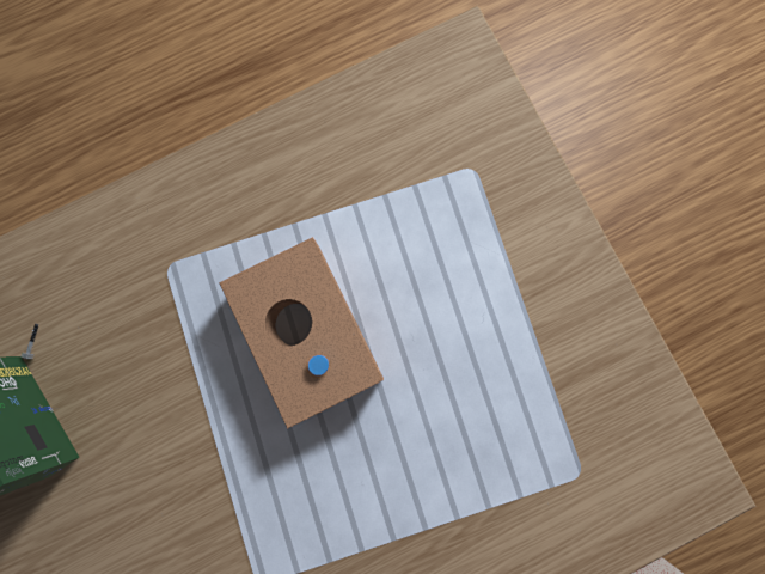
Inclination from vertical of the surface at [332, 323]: 90 degrees
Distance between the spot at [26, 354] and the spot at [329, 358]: 267 mm
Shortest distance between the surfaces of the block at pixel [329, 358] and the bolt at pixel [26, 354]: 171 mm
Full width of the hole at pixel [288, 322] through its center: 38 mm
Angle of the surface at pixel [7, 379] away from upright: 0 degrees
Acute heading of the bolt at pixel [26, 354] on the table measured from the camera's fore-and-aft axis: 16 degrees
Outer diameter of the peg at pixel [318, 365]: 15 mm
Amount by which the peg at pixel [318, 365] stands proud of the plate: 8 mm
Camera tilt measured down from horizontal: 84 degrees
